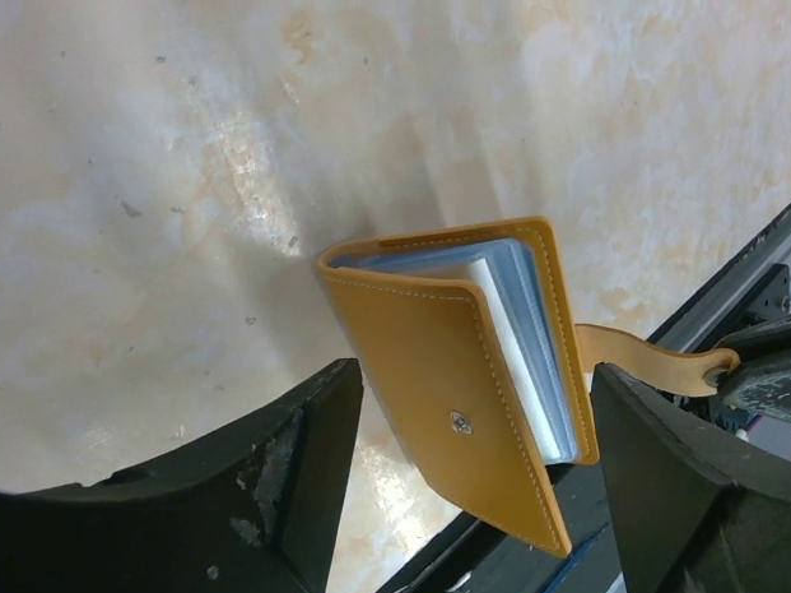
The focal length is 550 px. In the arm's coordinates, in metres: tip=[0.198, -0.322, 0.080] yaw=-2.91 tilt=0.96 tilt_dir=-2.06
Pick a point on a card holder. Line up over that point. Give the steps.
Card holder: at (417, 318)
Where the gripper would land: (472, 377)
Error right in the picture ≈ -0.008 m
Error up in the picture ≈ 0.015 m
Picture right, in the arm's axes = (cos(yaw), sin(yaw)) = (cos(-2.91), sin(-2.91)) = (-0.973, -0.230)
Picture up, in the arm's axes = (-sin(yaw), cos(yaw)) = (0.230, -0.973)
Move = error right * picture right + error up * picture up = -0.008 * (-0.973, -0.230) + 0.015 * (0.230, -0.973) = (0.011, -0.013) m
Target = tip + move = (0.198, -0.322) + (0.011, -0.013) = (0.209, -0.335) m
Distance to move = sqrt(0.011^2 + (-0.013)^2) = 0.017 m
Lined up already (within 0.02 m)? 0.017 < 0.02, so yes
